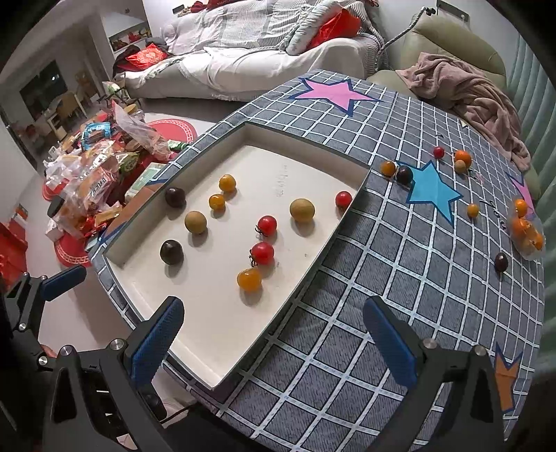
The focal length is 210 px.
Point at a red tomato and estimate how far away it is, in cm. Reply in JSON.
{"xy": [263, 251], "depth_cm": 20.6}
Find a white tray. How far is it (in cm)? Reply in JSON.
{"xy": [275, 167], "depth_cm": 28.9}
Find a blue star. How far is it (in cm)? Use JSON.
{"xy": [429, 188], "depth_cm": 25.7}
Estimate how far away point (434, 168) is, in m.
0.278
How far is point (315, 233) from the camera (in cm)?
23.4
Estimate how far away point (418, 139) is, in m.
0.317
